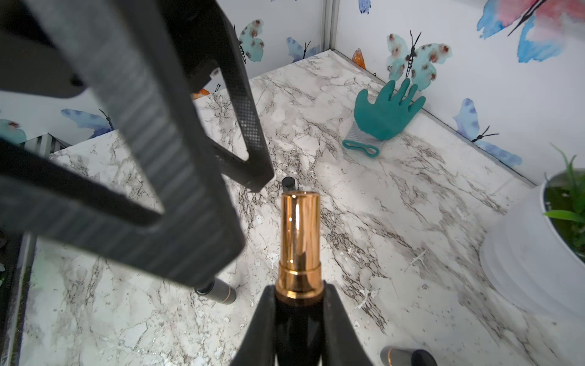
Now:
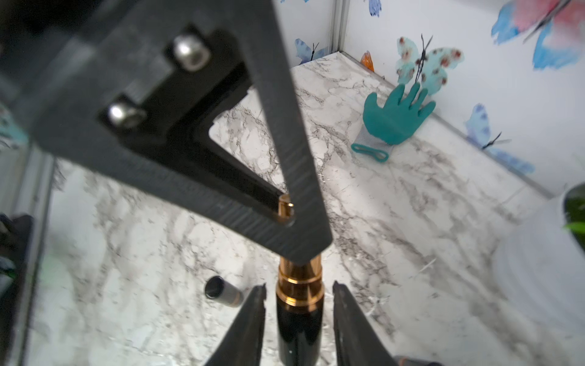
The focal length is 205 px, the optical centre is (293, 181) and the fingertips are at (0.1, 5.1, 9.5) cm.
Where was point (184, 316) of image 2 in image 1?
[177, 314]
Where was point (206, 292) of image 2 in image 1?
[197, 290]
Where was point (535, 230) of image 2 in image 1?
[519, 219]
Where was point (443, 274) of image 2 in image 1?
[433, 265]
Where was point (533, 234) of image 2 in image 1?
[517, 222]
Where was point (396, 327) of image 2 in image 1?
[386, 319]
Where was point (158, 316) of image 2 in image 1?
[151, 315]
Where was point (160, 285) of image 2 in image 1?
[152, 284]
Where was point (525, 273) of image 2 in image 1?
[510, 262]
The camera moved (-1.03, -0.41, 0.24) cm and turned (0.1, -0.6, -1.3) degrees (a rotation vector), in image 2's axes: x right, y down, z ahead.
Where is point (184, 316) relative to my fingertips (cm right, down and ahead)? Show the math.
In image 1: (177, 314)
Lens distortion: small
Corrected for the turn = (177, 314) rotated by (-0.1, 0.6, 1.3) degrees = (177, 311)
Disparity in x = 177 - 184 = -7 px, too small to triangulate
Depth ~ 24.9 cm
Right of the camera ~ -13.3 cm
Down from the camera ~ 15.3 cm
From the fingertips = (right, down, depth) - fingertips = (-13.3, 15.3, 24.9) - (0.1, 5.1, 9.5) = (-13.4, 10.2, 15.4) cm
Is that point where the fingertips would close? no
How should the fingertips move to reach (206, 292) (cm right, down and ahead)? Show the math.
In image 1: (197, 290)
Lens distortion: small
Corrected for the turn = (197, 290) rotated by (-0.1, 0.6, 1.3) degrees = (197, 288)
Disparity in x = 197 - 206 = -9 px, too small to triangulate
Depth ~ 19.3 cm
Right of the camera ~ -8.2 cm
Down from the camera ~ 9.8 cm
From the fingertips = (right, down, depth) - fingertips = (-8.2, 9.8, 19.3) - (0.1, 5.1, 9.5) = (-8.3, 4.7, 9.8) cm
Is that point where the fingertips would close? no
